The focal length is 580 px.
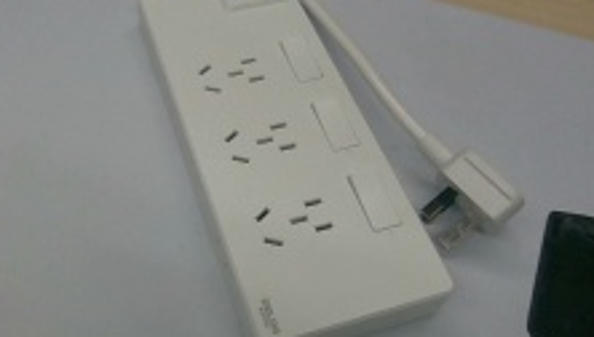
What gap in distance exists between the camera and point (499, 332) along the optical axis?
0.267 m

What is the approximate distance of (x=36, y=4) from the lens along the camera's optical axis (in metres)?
0.344

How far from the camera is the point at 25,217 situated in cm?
26.2

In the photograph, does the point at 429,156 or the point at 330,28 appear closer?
the point at 429,156

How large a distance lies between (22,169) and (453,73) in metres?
0.244

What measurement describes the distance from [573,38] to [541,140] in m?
0.088

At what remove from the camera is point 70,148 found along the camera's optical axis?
0.288m

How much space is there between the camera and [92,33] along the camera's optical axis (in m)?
0.335

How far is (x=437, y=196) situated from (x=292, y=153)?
7.0 cm

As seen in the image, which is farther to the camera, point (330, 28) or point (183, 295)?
point (330, 28)

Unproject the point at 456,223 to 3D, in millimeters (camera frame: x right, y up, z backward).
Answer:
(73, -26, -288)

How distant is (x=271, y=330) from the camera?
0.226 metres

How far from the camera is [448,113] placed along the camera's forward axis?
0.336 m

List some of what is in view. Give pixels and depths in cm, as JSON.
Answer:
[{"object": "plug", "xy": [477, 191], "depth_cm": 26.9}]

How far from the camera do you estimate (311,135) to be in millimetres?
282

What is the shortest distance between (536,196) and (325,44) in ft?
0.461

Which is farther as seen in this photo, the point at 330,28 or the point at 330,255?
the point at 330,28

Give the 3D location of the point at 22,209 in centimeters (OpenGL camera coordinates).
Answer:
(-13.2, -2.0, -26.4)
